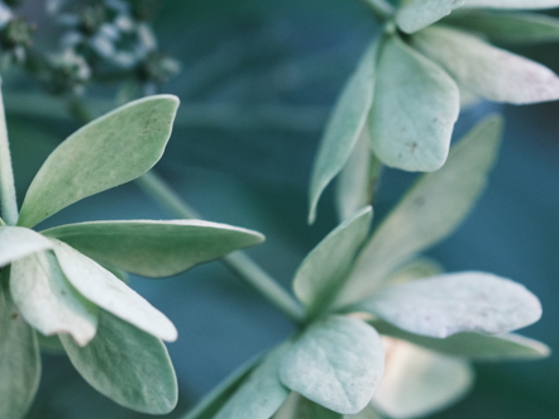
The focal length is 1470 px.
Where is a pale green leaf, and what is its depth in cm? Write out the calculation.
Pixel: (154, 244)
Edge pixels: (43, 233), (261, 242)
Apparent span = √((261 - 43)² + (242 - 233)²) = 218 px
Real span ≈ 1.8 cm
Distance from the camera = focal length × real span / apparent span = 1470 × 1.8 / 218 = 12.1 cm
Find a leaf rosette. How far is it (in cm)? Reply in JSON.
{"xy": [30, 277], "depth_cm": 11.5}
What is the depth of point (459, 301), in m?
0.13
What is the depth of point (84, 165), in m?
0.12
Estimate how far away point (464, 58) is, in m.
0.14
